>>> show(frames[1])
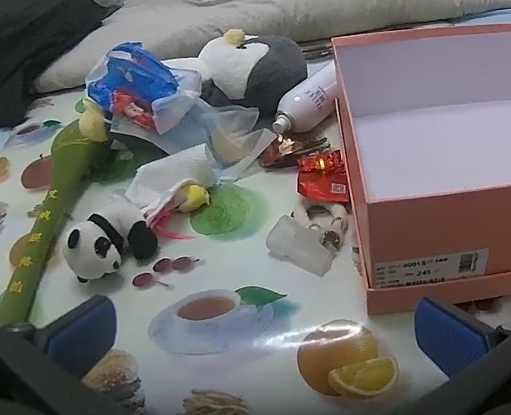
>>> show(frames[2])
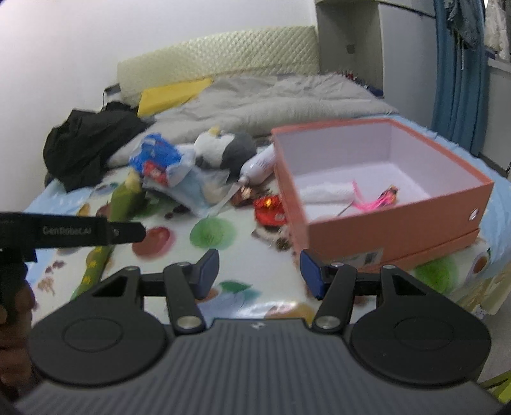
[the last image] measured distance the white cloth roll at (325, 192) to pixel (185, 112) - 0.86 metres
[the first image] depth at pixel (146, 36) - 0.88 metres
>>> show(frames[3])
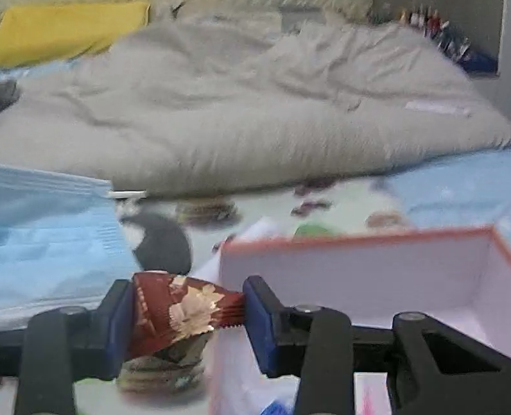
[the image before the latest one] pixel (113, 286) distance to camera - 0.07 metres
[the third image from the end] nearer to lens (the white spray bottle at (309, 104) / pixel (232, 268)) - pixel (232, 268)
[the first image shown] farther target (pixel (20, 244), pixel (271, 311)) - pixel (20, 244)
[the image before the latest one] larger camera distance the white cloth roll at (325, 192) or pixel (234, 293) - the white cloth roll at (325, 192)
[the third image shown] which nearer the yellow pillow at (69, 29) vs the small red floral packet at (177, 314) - the small red floral packet
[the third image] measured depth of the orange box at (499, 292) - 0.47 metres
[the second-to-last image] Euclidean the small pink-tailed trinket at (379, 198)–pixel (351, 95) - 0.93 metres
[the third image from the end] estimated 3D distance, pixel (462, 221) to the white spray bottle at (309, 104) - 0.33 metres
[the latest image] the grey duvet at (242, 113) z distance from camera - 0.83 metres
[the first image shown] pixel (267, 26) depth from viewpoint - 0.82 metres
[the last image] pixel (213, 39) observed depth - 1.19 metres
